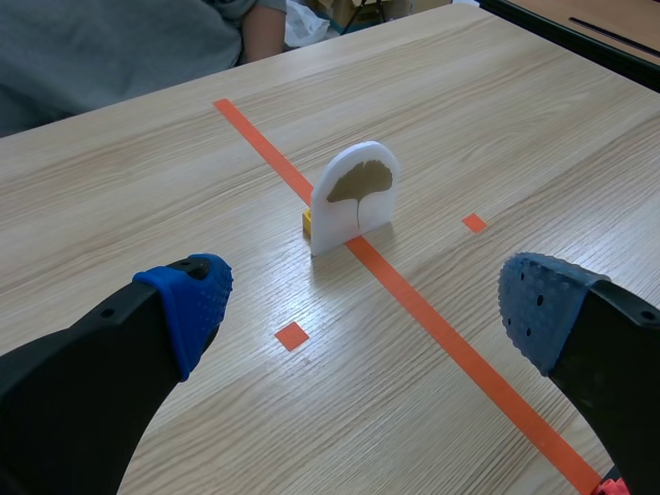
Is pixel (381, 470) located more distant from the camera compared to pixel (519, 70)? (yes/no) no
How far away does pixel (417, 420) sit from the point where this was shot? In this image, the depth of pixel (417, 420) is roughly 29.1 cm.
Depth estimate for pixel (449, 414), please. Pixel (449, 414) appears at a camera distance of 29.4 cm.
